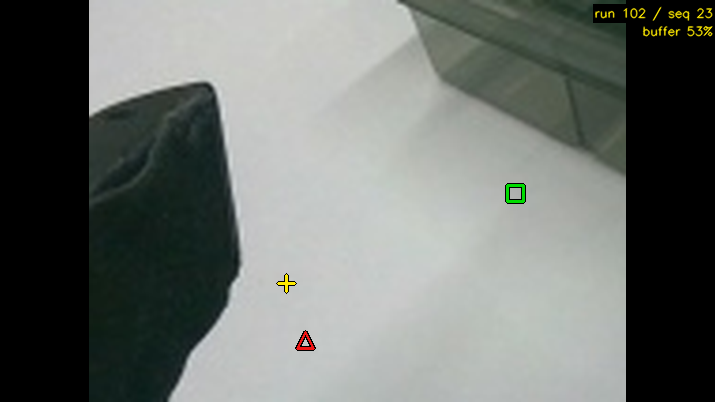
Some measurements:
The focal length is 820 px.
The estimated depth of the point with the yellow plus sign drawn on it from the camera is 219 mm.
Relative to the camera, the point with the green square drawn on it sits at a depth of 211 mm.
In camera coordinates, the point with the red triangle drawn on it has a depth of 204 mm.
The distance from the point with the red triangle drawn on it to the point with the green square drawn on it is 63 mm.
